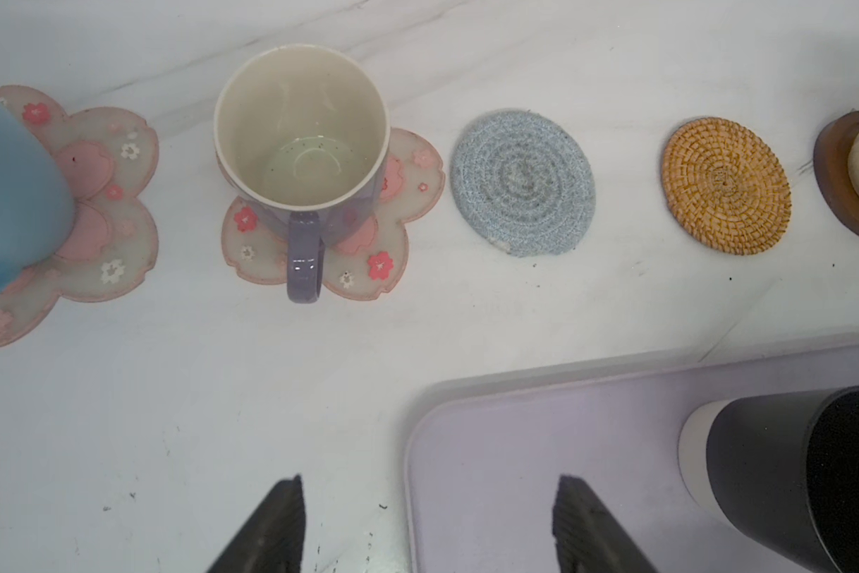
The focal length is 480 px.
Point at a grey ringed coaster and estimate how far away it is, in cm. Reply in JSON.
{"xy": [520, 174], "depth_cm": 34.4}
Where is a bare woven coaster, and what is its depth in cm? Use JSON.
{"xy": [728, 192], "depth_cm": 36.9}
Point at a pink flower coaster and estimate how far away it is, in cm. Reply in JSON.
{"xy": [365, 262], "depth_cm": 31.3}
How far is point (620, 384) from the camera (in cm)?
31.4
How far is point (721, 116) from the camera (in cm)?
39.5
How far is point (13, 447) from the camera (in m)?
0.256
